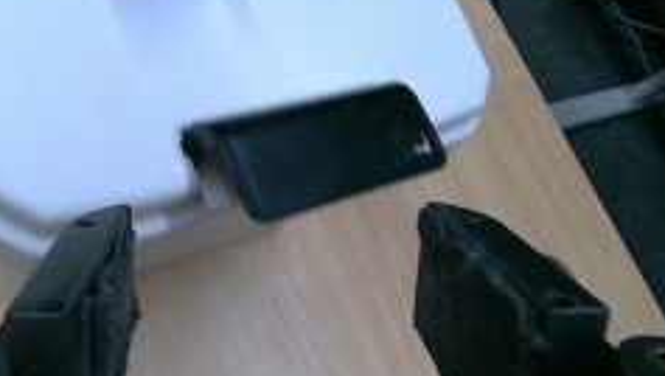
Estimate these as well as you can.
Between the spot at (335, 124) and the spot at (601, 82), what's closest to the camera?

the spot at (335, 124)

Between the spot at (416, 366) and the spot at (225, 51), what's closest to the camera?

the spot at (225, 51)

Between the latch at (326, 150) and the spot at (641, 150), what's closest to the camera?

the latch at (326, 150)

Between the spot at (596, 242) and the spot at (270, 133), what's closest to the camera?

the spot at (270, 133)

